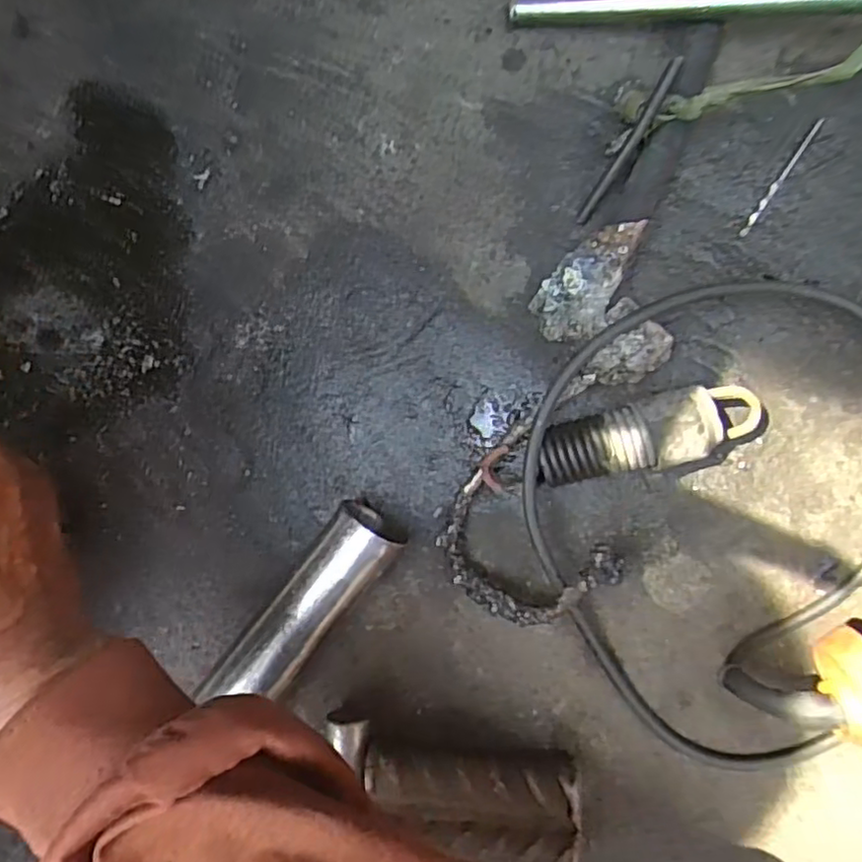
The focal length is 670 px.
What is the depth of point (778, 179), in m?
0.296
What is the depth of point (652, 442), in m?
0.277
